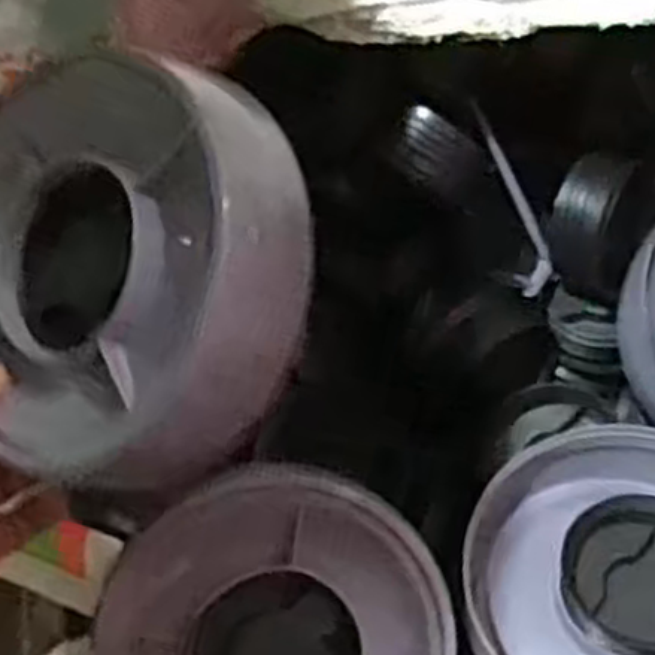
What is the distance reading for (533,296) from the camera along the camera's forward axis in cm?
60.7

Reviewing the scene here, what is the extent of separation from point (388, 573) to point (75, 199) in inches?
8.03

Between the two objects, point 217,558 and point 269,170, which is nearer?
point 269,170

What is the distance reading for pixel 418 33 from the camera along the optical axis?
49.9 cm

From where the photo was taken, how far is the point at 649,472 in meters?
0.532

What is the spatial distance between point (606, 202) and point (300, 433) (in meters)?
0.196

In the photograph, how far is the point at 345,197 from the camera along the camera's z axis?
1.918 feet

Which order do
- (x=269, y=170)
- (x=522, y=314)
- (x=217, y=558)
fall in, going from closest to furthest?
(x=269, y=170), (x=217, y=558), (x=522, y=314)

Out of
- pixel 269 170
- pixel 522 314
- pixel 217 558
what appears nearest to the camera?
pixel 269 170

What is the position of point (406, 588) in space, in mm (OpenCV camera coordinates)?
(34, 113, 485)

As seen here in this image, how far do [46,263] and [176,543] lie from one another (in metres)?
0.129

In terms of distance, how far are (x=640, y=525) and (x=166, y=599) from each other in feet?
0.731

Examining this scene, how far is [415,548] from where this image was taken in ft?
1.607

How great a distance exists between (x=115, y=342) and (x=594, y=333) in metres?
0.310

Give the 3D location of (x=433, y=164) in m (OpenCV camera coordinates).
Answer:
(0.052, -0.080, 0.564)

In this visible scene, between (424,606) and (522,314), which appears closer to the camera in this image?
(424,606)

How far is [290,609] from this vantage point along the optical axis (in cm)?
49.3

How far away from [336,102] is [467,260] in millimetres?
114

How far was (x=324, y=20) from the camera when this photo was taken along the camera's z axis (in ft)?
1.615

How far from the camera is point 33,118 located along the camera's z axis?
42.1 centimetres

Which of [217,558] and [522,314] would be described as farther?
[522,314]

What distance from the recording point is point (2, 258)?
0.430 m

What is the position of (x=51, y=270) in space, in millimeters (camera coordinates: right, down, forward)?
(-102, -21, 425)
